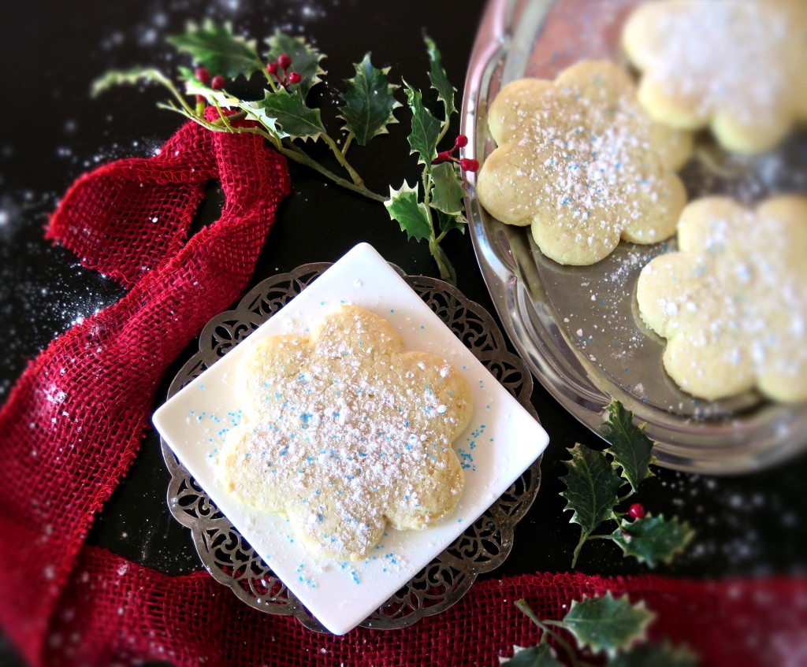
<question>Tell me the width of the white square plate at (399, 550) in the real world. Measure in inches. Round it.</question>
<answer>4 inches.</answer>
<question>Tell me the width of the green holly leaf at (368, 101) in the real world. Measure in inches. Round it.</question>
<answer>1 inch.</answer>
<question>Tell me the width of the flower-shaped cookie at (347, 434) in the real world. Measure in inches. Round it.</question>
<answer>4 inches.</answer>
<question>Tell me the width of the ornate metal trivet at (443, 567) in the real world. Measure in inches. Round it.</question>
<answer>6 inches.</answer>
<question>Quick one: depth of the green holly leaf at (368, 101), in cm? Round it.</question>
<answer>40 centimetres.</answer>
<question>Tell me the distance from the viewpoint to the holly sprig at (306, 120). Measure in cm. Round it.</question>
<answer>39 centimetres.</answer>
